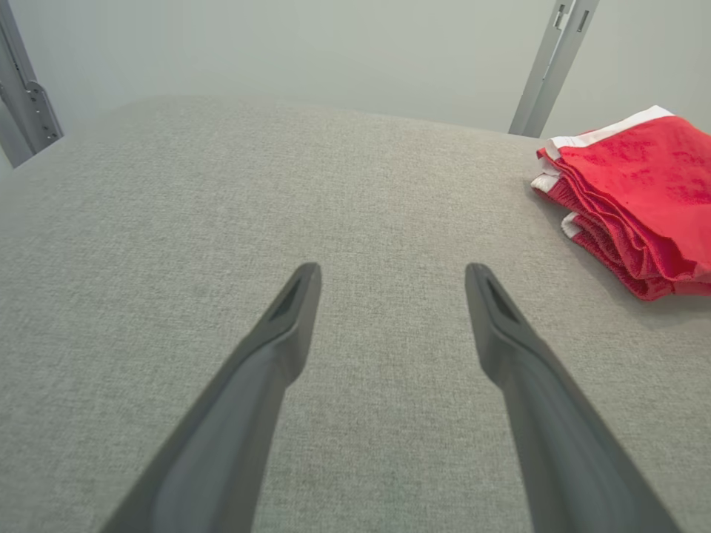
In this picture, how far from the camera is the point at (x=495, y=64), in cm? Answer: 65.4
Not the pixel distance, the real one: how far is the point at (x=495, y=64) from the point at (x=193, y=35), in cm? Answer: 56.5
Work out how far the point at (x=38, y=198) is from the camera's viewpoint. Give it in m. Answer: 0.265
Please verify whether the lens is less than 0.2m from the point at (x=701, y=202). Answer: No
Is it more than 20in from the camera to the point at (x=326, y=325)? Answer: No
